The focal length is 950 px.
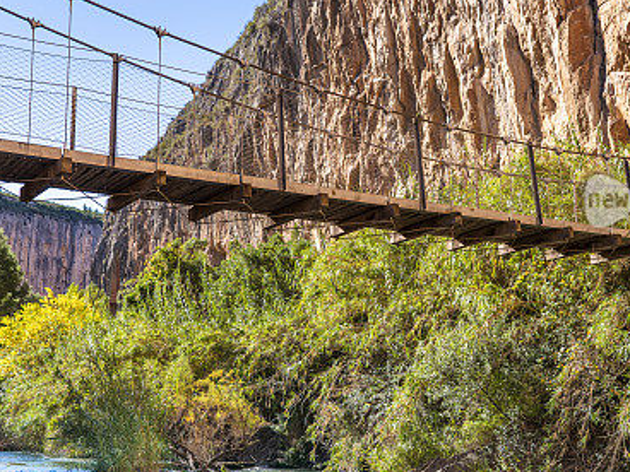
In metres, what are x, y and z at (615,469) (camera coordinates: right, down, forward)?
(3.24, 2.52, 10.52)

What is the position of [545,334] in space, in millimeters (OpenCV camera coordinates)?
(2743, 1169, 11525)

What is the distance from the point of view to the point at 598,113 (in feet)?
50.5

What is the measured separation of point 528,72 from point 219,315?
8418 mm

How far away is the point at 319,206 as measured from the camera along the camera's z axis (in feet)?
26.1

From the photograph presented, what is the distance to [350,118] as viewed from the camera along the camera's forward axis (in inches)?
1060

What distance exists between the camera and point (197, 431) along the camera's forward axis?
1468 centimetres

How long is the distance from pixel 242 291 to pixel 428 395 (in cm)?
1153

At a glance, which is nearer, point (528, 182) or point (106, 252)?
point (528, 182)

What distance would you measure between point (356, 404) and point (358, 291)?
7.40 feet

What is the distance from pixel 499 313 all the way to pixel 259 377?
18.3 feet

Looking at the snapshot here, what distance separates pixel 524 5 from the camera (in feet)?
57.3

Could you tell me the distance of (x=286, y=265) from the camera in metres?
23.9

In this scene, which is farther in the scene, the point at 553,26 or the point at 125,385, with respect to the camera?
the point at 553,26

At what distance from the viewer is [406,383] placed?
1177cm

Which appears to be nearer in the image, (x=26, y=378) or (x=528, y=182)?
(x=528, y=182)

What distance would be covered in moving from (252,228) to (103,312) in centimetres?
892

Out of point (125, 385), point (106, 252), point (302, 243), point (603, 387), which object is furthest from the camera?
point (106, 252)

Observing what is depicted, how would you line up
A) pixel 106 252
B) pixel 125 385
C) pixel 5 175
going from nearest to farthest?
pixel 5 175 < pixel 125 385 < pixel 106 252

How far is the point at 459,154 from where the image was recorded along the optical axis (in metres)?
19.9

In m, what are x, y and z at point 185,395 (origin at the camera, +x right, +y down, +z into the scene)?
(-1.99, 2.45, 14.63)

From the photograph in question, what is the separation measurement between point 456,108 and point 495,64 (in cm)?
218

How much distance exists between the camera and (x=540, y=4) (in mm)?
16926
